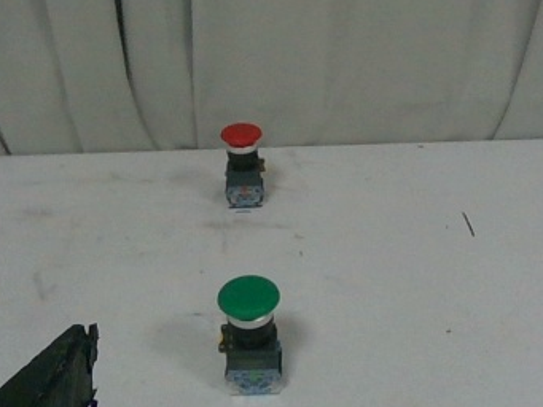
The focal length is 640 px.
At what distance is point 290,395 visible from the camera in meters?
0.422

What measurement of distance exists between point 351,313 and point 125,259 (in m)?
0.201

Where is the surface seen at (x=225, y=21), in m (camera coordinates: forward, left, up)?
(0.612, 0.045, 0.177)

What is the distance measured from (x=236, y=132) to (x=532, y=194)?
0.296m

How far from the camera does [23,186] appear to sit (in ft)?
2.161

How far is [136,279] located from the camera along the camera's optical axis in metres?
0.529

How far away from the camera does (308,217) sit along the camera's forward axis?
0.597 m

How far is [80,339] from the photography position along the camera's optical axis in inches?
3.77

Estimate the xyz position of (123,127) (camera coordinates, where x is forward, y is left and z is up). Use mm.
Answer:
(689, 161, 82)

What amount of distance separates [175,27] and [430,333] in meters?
0.371

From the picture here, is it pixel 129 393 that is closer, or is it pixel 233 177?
pixel 129 393

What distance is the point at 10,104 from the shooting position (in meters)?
0.667

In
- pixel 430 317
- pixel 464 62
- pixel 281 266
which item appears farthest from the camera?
pixel 464 62

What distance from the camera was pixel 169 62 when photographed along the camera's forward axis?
0.637m

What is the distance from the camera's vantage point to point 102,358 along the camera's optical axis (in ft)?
1.493

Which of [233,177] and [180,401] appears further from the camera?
[233,177]

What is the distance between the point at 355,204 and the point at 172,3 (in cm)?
26.0

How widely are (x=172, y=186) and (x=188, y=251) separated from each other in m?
0.114

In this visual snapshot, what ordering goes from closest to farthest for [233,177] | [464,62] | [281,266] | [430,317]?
[430,317], [281,266], [233,177], [464,62]

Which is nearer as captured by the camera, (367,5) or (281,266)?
(281,266)

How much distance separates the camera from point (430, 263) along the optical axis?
1.749ft

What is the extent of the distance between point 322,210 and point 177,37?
0.222 metres

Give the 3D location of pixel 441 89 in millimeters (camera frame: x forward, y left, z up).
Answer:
(666, -180, 120)
